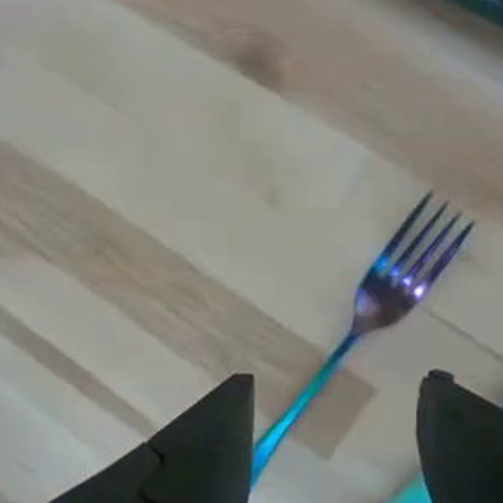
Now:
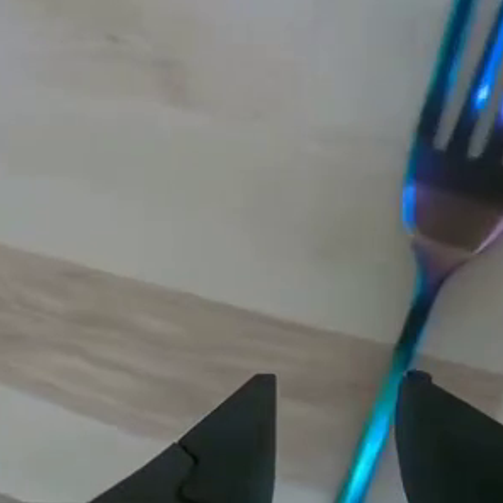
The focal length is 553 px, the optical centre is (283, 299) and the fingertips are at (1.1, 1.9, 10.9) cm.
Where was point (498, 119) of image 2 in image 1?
[407, 275]
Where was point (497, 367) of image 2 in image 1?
[373, 383]
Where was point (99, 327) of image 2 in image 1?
[183, 294]
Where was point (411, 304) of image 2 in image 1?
[343, 339]
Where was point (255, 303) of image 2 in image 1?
[268, 311]
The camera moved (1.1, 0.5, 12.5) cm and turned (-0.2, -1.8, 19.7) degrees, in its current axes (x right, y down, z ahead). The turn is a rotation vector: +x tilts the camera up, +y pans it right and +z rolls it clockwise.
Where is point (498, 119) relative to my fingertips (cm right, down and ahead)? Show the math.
Match in image 1: (407, 275)
Lens distortion: small
Corrected for the turn = (407, 275) rotated by (0.2, 1.8, -19.7) degrees = (409, 229)
Shift in y = 229 - 119 = 110 px
Pixels from centre = 229 - 299 = -70 px
Depth = (focal length × move down - pixels from centre × move ahead) / shift = (553 × 0.5 - (-70) × 12.5) / 110 = (276.5 - (-875)) / 110 = 1151.5 / 110 = 10.5 cm
Right of the camera = (x - centre x) × depth / focal length = (498 - 283) × 10.5 / 553 = 4.1 cm
Down from the camera = (y - centre y) × depth / focal length = (119 - 299) × 10.5 / 553 = -3.4 cm
Offset = (right, down, depth) - fingertips = (4.1, -3.4, 10.5) - (1.1, 1.9, 10.9) = (3.0, -5.3, -0.4) cm
Between the fingers? no
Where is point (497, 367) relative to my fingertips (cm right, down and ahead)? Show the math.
Match in image 1: (373, 383)
Lens distortion: small
Corrected for the turn = (373, 383) rotated by (0.2, 1.8, -19.7) degrees = (413, 343)
Shift in x = 413 - 497 = -84 px
Pixels from centre = 413 - 283 = 130 px
Depth = (focal length × move right - pixels from centre × move ahead) / shift = (553 × 1.1 - 130 × 12.5) / (-84) = (608.3 - 1625) / (-84) = -1016.7 / (-84) = 12.1 cm
Right of the camera = (x - centre x) × depth / focal length = (497 - 283) × 12.1 / 553 = 4.7 cm
Down from the camera = (y - centre y) × depth / focal length = (367 - 299) × 12.1 / 553 = 1.5 cm
Offset = (right, down, depth) - fingertips = (4.7, 1.5, 12.1) - (1.1, 1.9, 10.9) = (3.6, -0.4, 1.2) cm
Between the fingers? maybe
